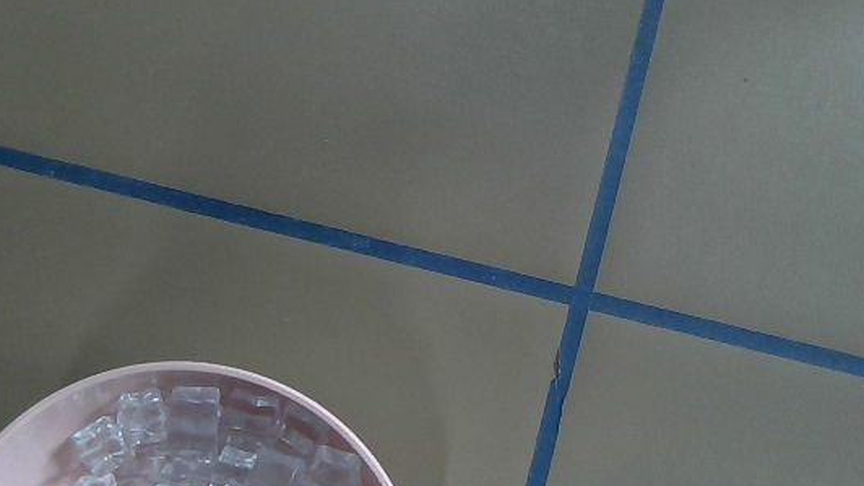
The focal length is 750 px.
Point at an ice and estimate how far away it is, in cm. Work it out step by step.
Position in the image: (99, 441)
Endpoints: (88, 425), (115, 467)
Size in the image = √((115 − 88)² + (467 − 425)²) = 50 px
Physical size ≈ 2.3 cm
Distance from the camera = focal length × physical size / size in the image = 750 × 2.3 / 50 = 34.5 cm
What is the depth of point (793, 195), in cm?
40.2
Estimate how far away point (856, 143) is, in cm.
40.3
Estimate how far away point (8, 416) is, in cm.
39.6
